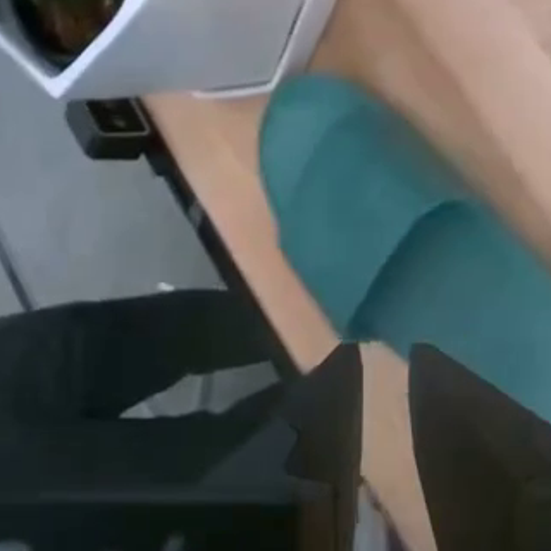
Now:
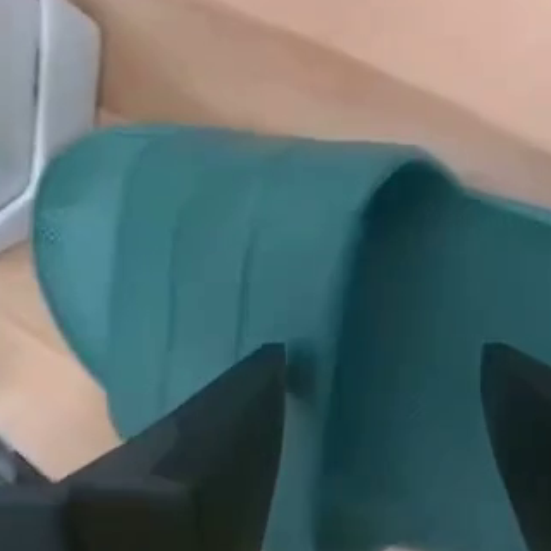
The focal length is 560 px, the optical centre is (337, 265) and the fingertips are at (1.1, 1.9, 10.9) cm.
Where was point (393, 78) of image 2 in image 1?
[483, 119]
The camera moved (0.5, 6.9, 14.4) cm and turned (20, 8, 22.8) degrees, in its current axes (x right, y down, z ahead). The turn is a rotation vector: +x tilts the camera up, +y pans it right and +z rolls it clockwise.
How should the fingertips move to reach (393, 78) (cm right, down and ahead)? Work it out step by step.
Same point in image 1: (483, 119)
Lens distortion: small
Corrected for the turn = (483, 119) rotated by (-20, -8, -22.8) degrees = (373, 287)
Parallax in y = 287 − 78 = 209 px
Pixels from centre = 287 − 265 = 22 px
Depth = (focal length × move down − pixels from centre × move ahead) ÷ parallax = (560 × 6.9 − 22 × 14.4) ÷ 209 = (3864 − 316.8) ÷ 209 = 3547.2 ÷ 209 = 17.0 cm
Right of the camera = (x − centre x) × depth ÷ focal length = (393 − 337) × 17.0 ÷ 560 = 1.7 cm
Down from the camera = (y − centre y) × depth ÷ focal length = (78 − 265) × 17.0 ÷ 560 = -5.7 cm
Offset = (right, down, depth) − fingertips = (1.7, -5.7, 17.0) − (1.1, 1.9, 10.9) = (0.6, -7.6, 6.1) cm
Between the fingers? no
